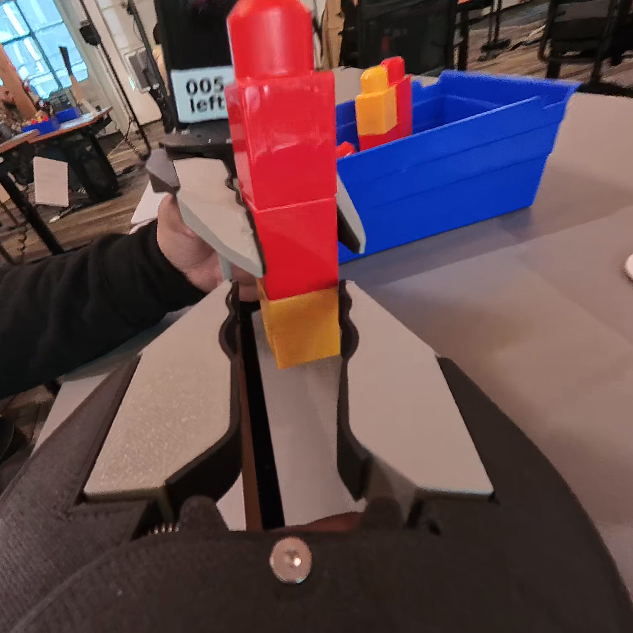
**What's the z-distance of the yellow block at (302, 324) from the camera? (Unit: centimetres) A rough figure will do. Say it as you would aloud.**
sixteen centimetres

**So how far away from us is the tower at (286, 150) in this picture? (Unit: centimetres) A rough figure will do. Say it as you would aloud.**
eleven centimetres

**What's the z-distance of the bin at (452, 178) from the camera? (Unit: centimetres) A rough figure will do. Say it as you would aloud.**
thirty-two centimetres

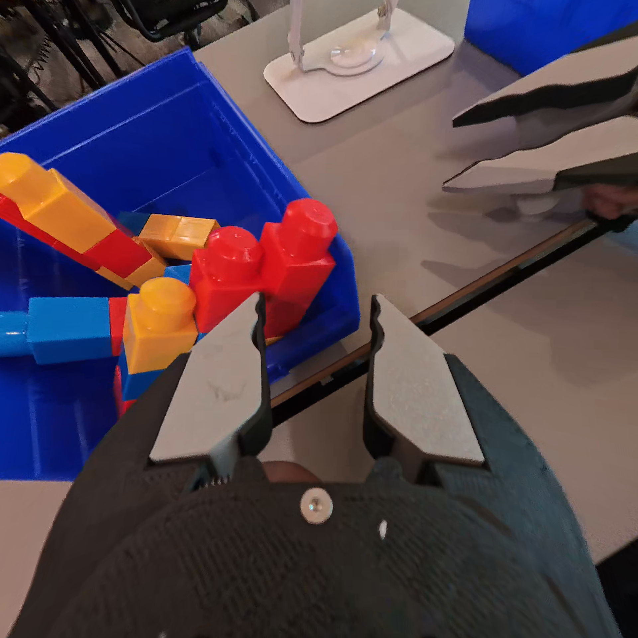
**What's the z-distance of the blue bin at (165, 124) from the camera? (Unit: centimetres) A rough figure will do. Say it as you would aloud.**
twenty-eight centimetres

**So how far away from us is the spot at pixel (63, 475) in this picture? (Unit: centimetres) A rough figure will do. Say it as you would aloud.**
sixteen centimetres

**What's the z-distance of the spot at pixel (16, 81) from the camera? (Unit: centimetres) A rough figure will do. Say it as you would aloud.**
one hundred twenty-eight centimetres

